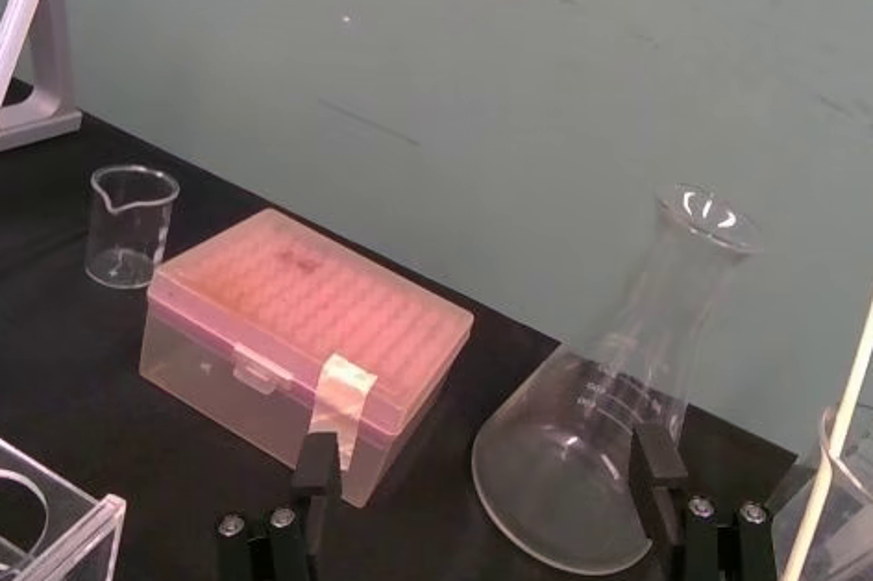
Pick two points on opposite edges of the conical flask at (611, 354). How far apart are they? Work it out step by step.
Physical size ≈ 15.4 cm
Edges: (539, 561), (669, 191)
Apparent size = √((669 − 539)² + (561 − 191)²) = 392 px
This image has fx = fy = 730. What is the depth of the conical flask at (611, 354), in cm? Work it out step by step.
Distance from the camera = focal length × physical size ÷ apparent size = 730 × 15.4 ÷ 392 = 28.7 cm
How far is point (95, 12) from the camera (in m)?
0.789
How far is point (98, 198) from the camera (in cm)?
33.1
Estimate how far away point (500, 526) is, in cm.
29.3
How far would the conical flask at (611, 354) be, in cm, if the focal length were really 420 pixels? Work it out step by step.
Distance from the camera = focal length × physical size ÷ apparent size = 420 × 15.4 ÷ 392 = 16.5 cm
